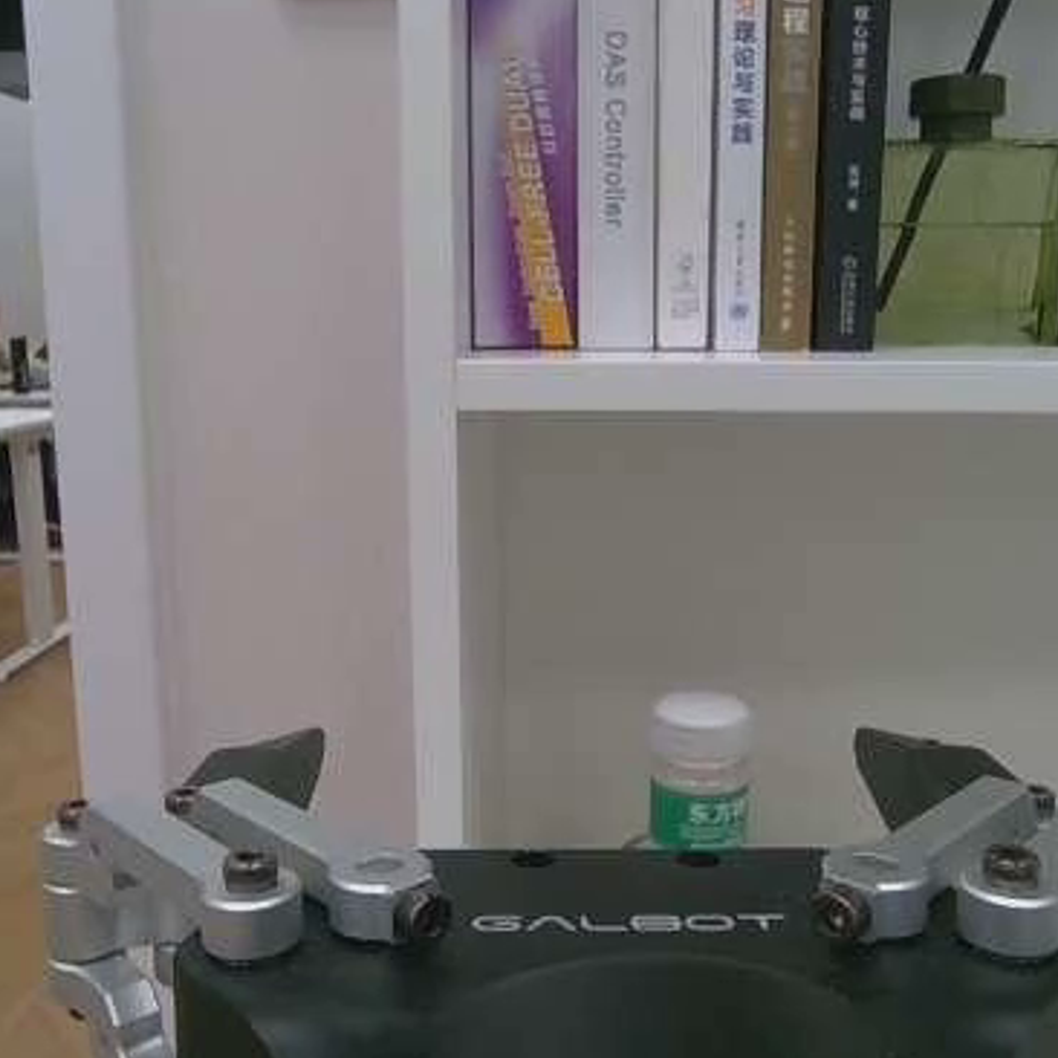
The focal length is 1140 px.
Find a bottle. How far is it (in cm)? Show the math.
Location: (698, 727)
Endpoints: (651, 770), (747, 770)
Size in pixels = 747 - 651 = 96 px
Actual size ≈ 3.8 cm
Distance = focal length × actual size / size in pixels = 1140 × 3.8 / 96 = 45.1 cm
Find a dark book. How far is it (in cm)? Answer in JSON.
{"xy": [859, 119], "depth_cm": 43.5}
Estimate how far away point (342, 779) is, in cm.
70.4
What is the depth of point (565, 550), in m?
0.661
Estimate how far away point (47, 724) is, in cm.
289.3
